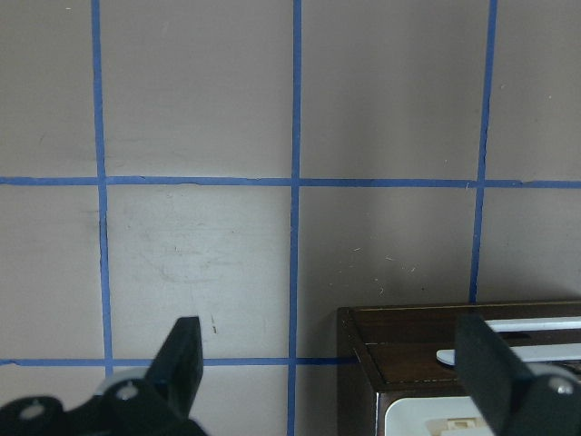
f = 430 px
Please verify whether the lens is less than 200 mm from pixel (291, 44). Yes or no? No
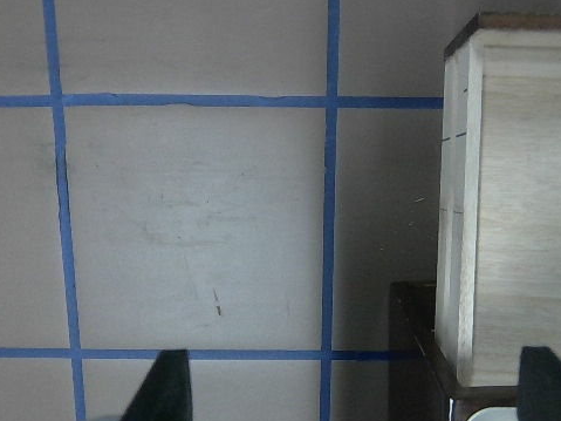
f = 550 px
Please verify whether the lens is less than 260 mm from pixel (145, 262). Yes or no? No
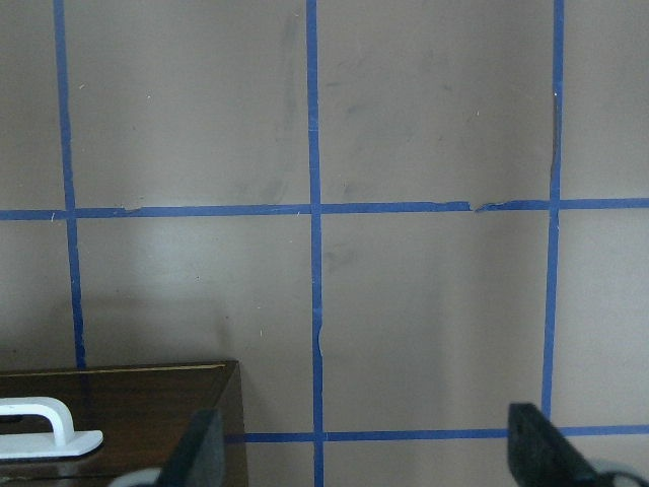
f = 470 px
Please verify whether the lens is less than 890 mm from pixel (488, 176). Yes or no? Yes
